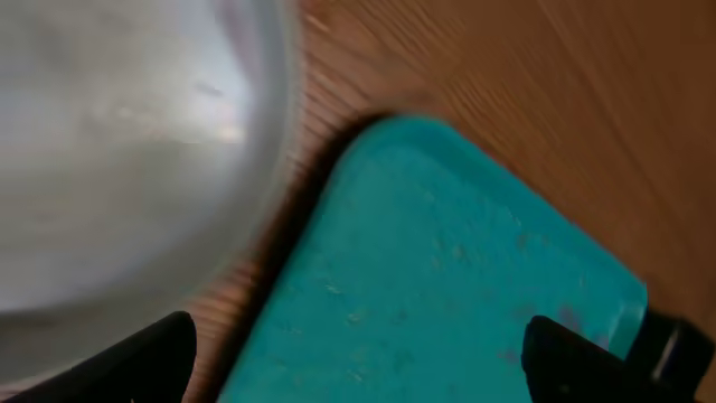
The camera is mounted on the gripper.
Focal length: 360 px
Query: In three-dimensional space, how far apart are the plate seen at (112, 146) and pixel (201, 380)? Report lengths in cm. Digits only.
Result: 11.5
Query: In three-dimensional space, how far apart are pixel (416, 205) and pixel (104, 227)? Report lengths in cm. Digits only.
Result: 15.0
Query: In three-dimensional space, how far apart are pixel (486, 271) and pixel (405, 168)? Report lengths in cm. Digits only.
Result: 11.0
Query: In three-dimensional space, how far apart are pixel (292, 330) and pixel (237, 37)? Report lengths in cm. Digits only.
Result: 14.1
Query: Of pixel (201, 380) and the plate seen at (112, 146), which has the smaller depth?
Result: plate seen at (112, 146)
Query: the depth at pixel (416, 205)? Report lengths in cm. Digits only.
Result: 21.1
Query: From the camera's point of view, which is nearer: pixel (405, 168) or pixel (237, 37)?
Result: pixel (237, 37)
